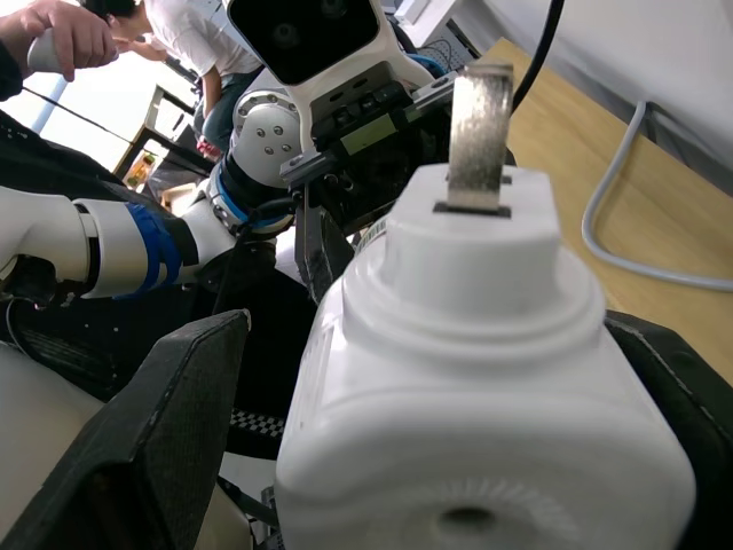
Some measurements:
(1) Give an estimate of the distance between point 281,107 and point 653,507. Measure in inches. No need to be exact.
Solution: 10
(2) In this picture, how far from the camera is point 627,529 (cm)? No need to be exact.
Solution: 6
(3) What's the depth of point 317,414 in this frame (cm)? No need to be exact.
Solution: 6
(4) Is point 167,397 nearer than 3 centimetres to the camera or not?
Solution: no
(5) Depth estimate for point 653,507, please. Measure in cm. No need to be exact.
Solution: 6
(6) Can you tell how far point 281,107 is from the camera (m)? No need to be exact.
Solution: 0.25
